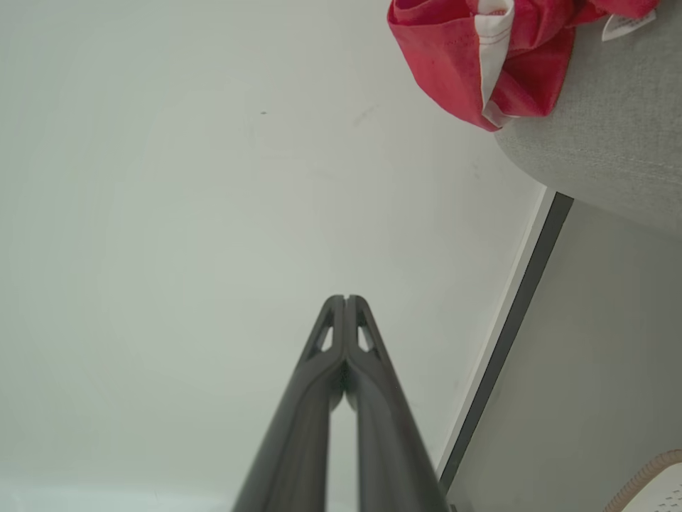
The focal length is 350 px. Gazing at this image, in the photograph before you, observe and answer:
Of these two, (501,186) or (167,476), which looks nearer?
(501,186)

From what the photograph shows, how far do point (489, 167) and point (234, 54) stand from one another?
0.469m

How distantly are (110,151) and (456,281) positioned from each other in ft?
2.239

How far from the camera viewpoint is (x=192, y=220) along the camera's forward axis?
2.108 feet

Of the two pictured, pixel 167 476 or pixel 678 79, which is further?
pixel 167 476

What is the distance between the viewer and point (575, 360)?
610 mm

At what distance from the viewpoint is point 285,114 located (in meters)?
0.588

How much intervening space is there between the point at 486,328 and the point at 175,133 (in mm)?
734

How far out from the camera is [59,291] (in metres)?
0.674

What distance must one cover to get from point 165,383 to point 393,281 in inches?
22.24

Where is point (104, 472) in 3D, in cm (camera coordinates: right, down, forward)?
(-63.3, 57.5, 86.2)

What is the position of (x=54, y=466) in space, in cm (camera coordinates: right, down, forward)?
(-75.6, 55.0, 84.3)

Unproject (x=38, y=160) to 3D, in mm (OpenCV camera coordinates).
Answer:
(-511, -161, 586)

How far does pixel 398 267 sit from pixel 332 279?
137mm

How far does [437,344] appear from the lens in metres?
0.779

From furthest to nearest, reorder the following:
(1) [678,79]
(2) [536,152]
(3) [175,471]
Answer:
(3) [175,471]
(2) [536,152]
(1) [678,79]

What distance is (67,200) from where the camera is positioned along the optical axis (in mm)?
613

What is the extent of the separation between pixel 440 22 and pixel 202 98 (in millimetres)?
480

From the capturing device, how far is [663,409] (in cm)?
43.8

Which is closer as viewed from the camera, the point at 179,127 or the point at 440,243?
the point at 179,127

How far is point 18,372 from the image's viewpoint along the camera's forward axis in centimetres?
73.2

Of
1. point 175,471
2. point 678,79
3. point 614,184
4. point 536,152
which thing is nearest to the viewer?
point 678,79

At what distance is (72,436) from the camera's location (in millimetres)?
810
